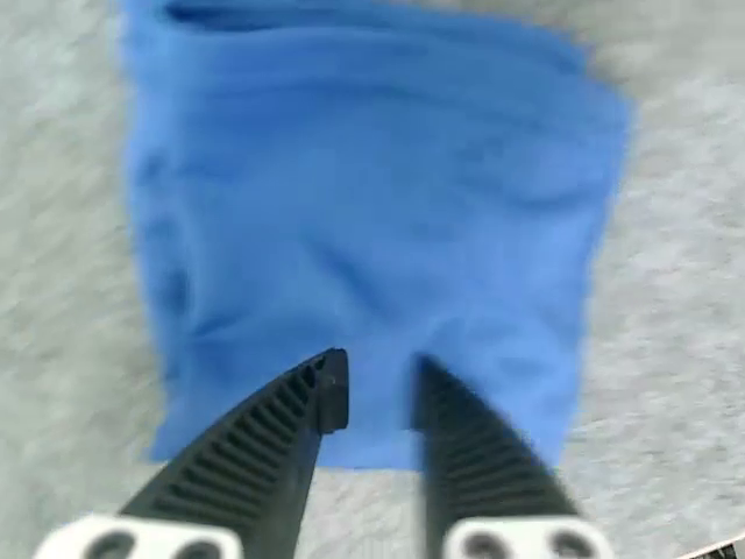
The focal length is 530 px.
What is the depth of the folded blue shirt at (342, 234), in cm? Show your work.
True size ≈ 16.7 cm
Endpoints: (134, 234), (600, 234)
Size in pixels = 600 - 134 = 466 px
Depth = focal length × true size / size in pixels = 530 × 16.7 / 466 = 19.0 cm
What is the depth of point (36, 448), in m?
0.21
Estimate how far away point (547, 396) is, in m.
0.21
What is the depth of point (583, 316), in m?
0.21
